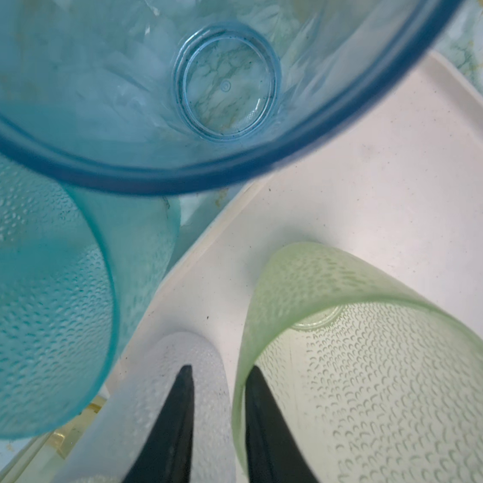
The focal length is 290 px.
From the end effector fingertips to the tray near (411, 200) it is fourteen centimetres.
